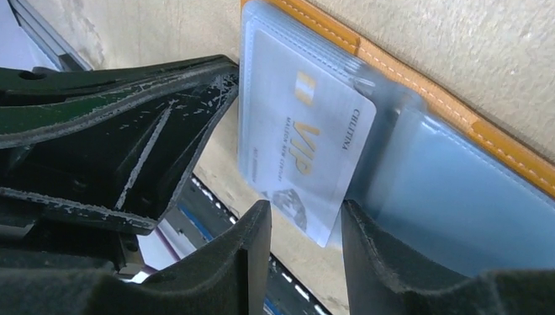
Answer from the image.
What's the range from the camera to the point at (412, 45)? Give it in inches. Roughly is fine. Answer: 4 in
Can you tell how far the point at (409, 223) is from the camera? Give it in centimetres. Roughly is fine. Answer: 12 cm
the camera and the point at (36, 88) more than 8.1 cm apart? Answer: yep
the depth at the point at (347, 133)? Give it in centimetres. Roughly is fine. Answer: 12 cm
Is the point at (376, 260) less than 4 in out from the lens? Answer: yep
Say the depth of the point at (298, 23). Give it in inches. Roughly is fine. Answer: 5 in
